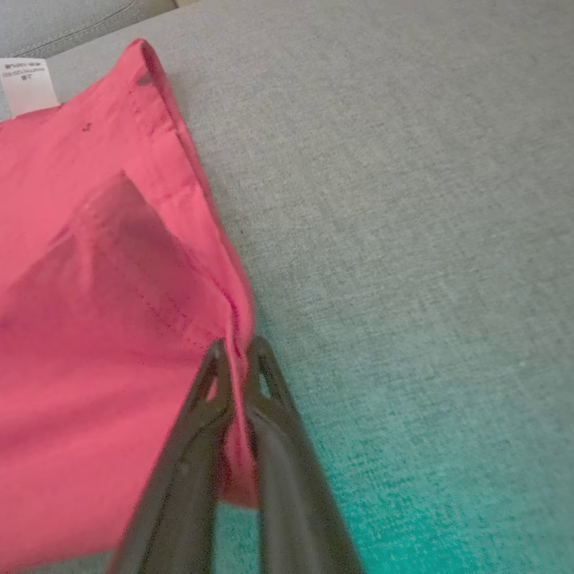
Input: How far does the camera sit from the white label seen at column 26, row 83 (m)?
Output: It's 0.213 metres away.
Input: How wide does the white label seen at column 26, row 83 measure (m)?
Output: 0.027 metres, roughly.
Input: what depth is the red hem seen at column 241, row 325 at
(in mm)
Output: Roughly 111 millimetres from the viewpoint.
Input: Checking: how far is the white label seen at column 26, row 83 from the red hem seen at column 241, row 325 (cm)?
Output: Straight line: 20.4 centimetres.
